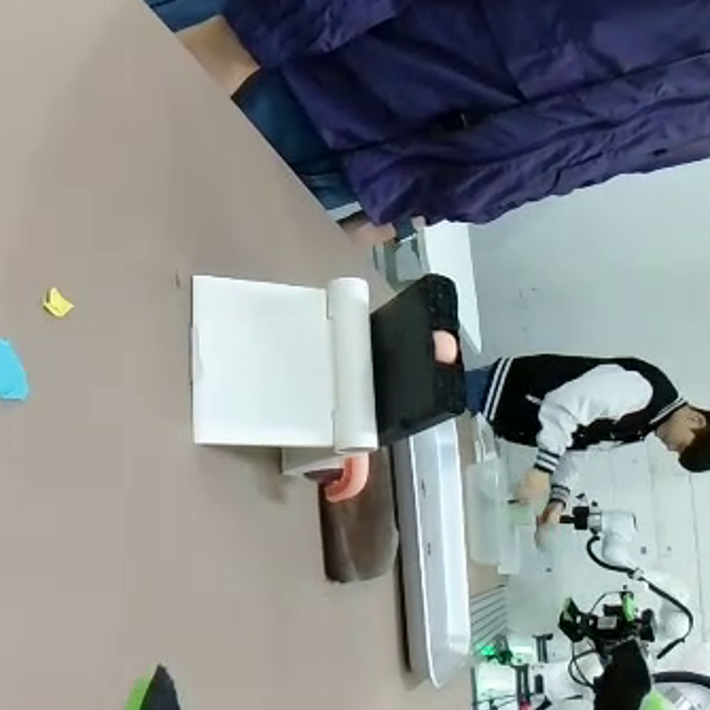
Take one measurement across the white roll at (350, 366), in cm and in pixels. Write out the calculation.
Physical size ≈ 10.7 cm
Edge pixels: (345, 278), (356, 449)
Size in pixels = √((356 − 345)² + (449 − 278)²) = 171 px
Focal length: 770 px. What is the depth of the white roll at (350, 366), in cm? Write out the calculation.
Distance from the camera = focal length × physical size / size in pixels = 770 × 10.7 / 171 = 48.2 cm
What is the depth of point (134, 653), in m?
0.351
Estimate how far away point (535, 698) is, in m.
2.281
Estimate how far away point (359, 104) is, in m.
0.687
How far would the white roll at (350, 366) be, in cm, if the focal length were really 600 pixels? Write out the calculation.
Distance from the camera = focal length × physical size / size in pixels = 600 × 10.7 / 171 = 37.5 cm
